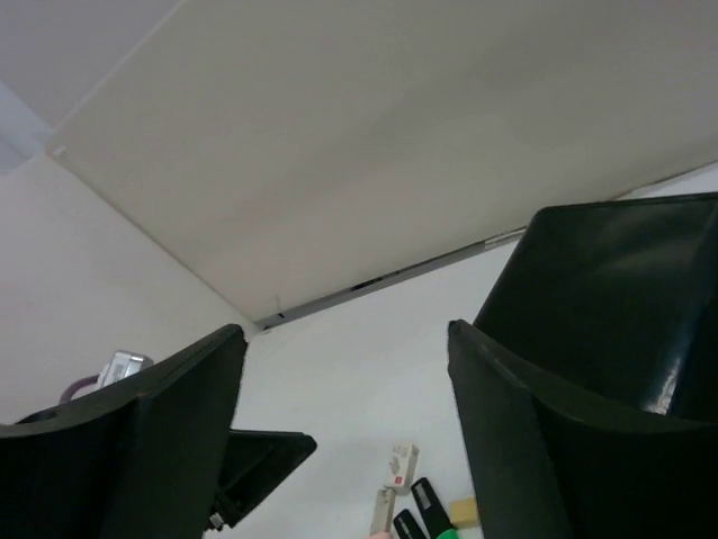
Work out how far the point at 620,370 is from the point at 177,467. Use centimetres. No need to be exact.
27 centimetres.

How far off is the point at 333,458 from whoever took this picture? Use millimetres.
630 millimetres.

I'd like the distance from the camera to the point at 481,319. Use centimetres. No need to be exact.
40 centimetres.

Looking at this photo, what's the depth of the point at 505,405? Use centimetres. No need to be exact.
9 centimetres.

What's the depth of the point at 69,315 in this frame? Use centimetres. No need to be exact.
79 centimetres.

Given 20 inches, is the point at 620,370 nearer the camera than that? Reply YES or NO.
YES.

